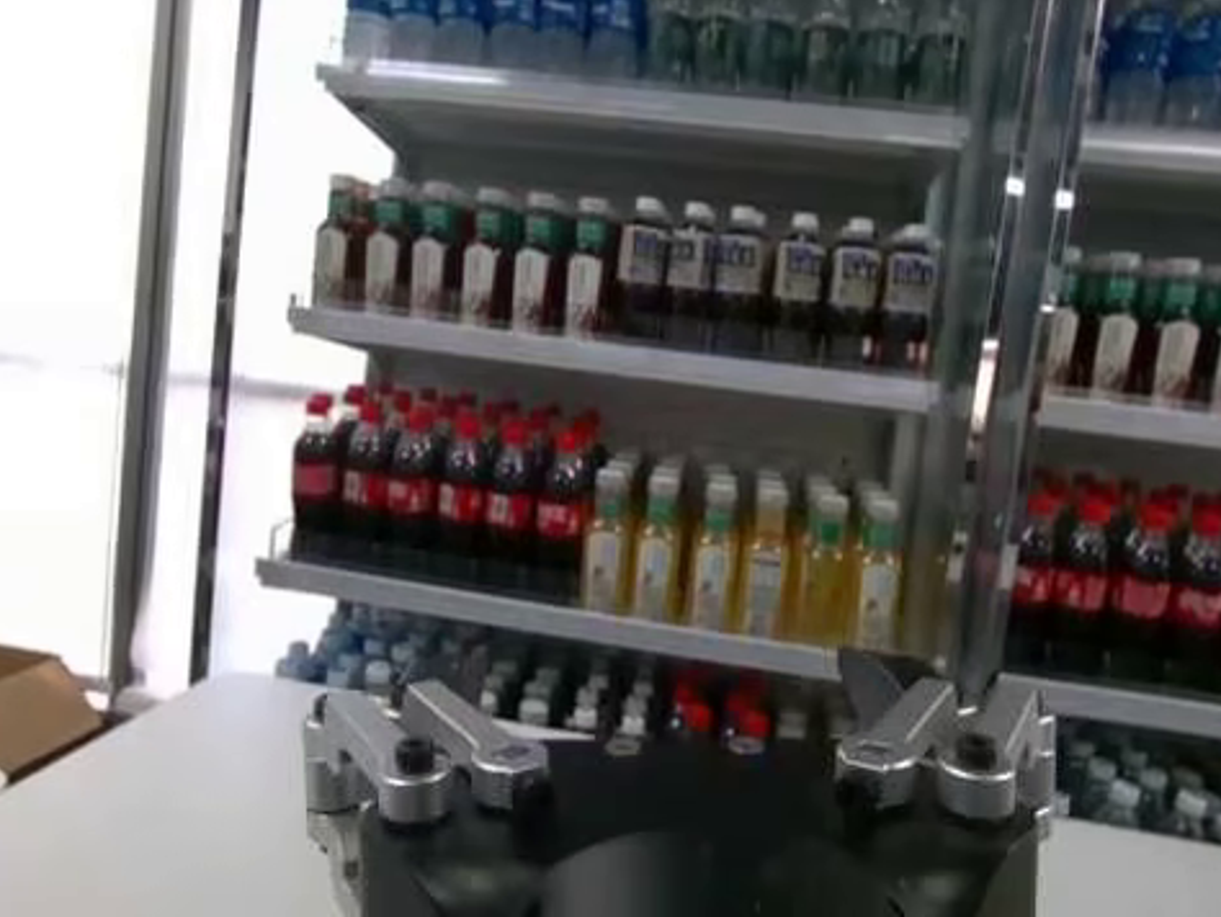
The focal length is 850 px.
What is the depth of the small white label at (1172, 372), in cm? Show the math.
Real size ≈ 10.4 cm
Endpoints: (1167, 402), (1182, 321)
Size in the image = √((1182 − 1167)² + (402 − 321)²) = 82 px
Distance from the camera = focal length × real size ÷ size in the image = 850 × 10.4 ÷ 82 = 107.8 cm
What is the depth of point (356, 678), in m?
1.235
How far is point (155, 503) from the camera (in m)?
1.966
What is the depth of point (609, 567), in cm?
115.5
